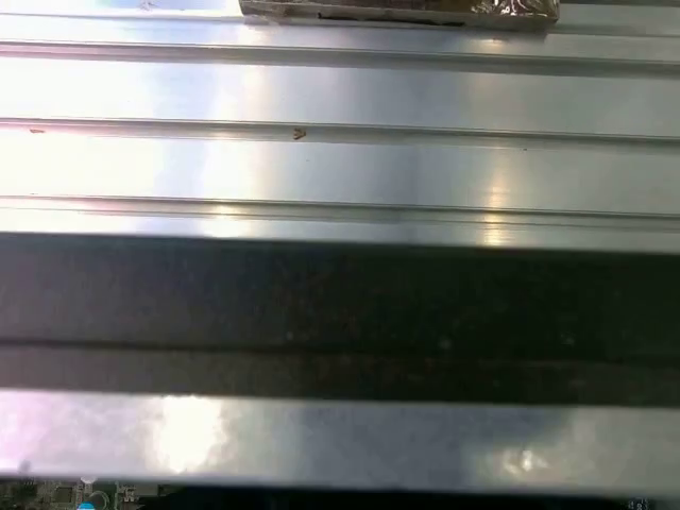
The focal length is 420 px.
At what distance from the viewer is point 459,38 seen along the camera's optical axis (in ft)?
0.703

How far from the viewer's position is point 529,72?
21.7cm

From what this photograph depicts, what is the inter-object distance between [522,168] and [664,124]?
7.8cm

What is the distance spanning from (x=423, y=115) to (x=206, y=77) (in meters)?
0.112

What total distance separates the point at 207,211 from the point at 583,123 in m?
0.197

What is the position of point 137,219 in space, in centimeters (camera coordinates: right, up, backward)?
(-9.9, 2.0, -20.8)

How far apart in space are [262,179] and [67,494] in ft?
0.535

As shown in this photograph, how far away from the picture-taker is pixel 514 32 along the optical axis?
0.705 feet

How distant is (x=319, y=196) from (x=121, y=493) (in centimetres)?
15.8

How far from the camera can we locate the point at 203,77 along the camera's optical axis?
0.214m

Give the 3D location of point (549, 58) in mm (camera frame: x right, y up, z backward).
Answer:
(109, 103, -214)

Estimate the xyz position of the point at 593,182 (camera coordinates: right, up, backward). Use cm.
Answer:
(13.0, 3.9, -21.2)

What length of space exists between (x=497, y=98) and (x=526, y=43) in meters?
0.032

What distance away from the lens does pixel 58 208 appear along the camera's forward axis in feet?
0.692

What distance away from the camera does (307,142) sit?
8.49 inches

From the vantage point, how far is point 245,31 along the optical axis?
0.702 ft

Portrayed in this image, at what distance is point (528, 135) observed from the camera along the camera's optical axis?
214 millimetres

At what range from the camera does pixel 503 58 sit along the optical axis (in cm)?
21.4
